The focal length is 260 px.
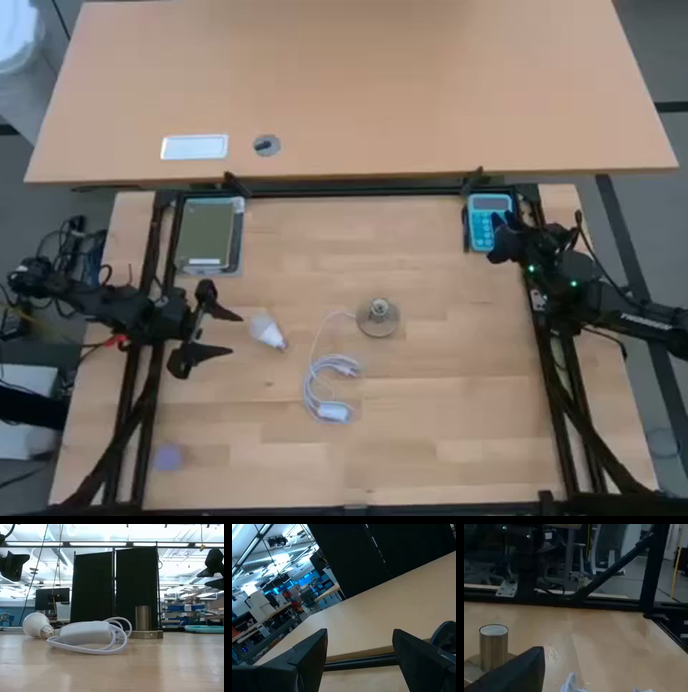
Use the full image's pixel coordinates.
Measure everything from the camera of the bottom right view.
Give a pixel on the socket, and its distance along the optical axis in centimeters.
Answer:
(492, 651), 41.1 centimeters

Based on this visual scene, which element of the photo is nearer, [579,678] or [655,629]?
[579,678]

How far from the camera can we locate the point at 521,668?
0.083 meters

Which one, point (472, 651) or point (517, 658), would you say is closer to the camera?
point (517, 658)

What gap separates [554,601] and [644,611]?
0.281m

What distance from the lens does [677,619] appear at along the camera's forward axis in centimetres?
82.1

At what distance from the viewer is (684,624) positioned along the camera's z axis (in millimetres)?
830

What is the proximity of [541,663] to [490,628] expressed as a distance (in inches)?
13.28

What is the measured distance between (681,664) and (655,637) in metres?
0.135

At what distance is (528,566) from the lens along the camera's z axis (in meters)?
0.706

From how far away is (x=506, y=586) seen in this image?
0.859 metres

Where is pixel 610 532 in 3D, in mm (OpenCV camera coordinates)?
(440, -936, 3274)

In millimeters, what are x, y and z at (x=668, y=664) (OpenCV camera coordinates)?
(195, 120, 542)

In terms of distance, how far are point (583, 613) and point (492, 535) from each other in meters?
0.334

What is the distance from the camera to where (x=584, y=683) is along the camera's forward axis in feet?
1.485

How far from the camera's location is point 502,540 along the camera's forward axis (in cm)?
58.9

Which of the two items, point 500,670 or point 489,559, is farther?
point 489,559

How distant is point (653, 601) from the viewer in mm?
799
